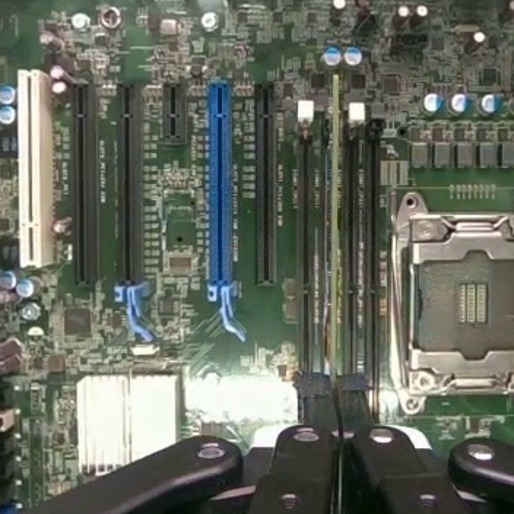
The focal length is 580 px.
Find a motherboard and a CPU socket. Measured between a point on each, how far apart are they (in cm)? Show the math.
Motherboard: pixel (237, 196), depth ≈ 26.5 cm
CPU socket: pixel (473, 302), depth ≈ 26.7 cm
Difference in the image plane ≈ 12.0 cm
Depth difference = 26.7 - 26.5 = 0.2 cm
Distance = √(difference in the image plane² + depth difference²) = √(12.0² + 0.2²) = 12.0 cm
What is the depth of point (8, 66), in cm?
26.1
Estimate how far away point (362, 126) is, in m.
0.25
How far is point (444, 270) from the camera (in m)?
0.27
